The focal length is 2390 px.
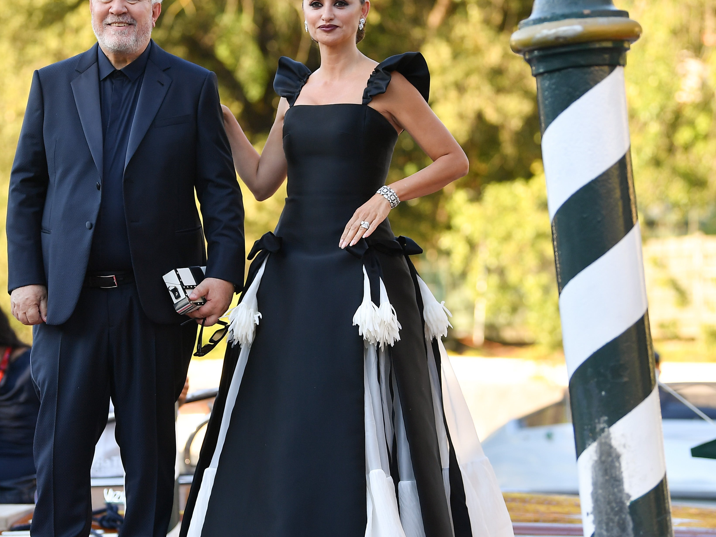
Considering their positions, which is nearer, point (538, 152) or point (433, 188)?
point (433, 188)

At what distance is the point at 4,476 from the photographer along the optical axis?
10.5 metres

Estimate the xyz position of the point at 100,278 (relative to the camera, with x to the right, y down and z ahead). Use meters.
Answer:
(-0.66, 0.03, 6.16)

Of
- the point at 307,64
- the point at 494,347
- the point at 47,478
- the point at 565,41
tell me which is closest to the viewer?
the point at 565,41

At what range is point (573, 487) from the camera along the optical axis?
13.8m

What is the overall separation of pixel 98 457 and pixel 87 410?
3.05m

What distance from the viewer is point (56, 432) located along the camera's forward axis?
6102mm

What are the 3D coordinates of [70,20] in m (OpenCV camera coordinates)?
(-2.79, -2.41, 23.12)

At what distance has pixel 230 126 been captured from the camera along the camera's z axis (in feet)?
23.5

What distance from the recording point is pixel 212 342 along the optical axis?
21.9 ft

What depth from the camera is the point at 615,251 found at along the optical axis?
14.3 feet

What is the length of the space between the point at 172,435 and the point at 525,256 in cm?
1875

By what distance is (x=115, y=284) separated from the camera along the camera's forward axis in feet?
20.2

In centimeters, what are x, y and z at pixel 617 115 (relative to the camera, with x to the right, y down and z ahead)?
(48, -28, 442)

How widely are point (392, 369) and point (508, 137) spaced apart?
20.4 meters

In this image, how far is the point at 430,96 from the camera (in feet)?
74.6

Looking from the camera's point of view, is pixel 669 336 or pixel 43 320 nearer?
pixel 43 320

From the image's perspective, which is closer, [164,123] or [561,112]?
[561,112]

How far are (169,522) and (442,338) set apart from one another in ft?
3.66

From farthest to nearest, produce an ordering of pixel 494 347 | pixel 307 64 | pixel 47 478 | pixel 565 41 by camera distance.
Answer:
pixel 494 347 → pixel 307 64 → pixel 47 478 → pixel 565 41

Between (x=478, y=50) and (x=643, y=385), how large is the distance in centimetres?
2211

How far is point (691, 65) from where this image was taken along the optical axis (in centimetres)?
2268

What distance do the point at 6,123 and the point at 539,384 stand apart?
235 inches
